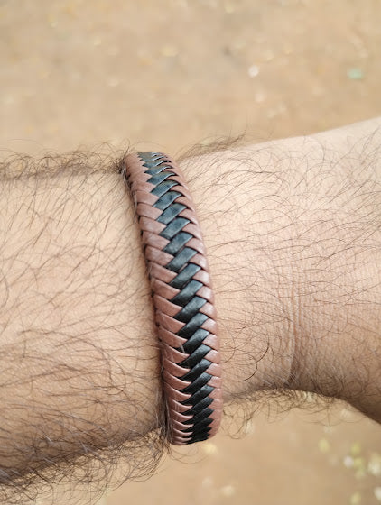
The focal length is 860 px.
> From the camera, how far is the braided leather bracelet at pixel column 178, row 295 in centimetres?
19.0 cm
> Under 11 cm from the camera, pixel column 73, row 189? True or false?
false
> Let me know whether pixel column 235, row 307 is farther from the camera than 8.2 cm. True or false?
true
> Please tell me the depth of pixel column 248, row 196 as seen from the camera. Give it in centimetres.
21.3 cm
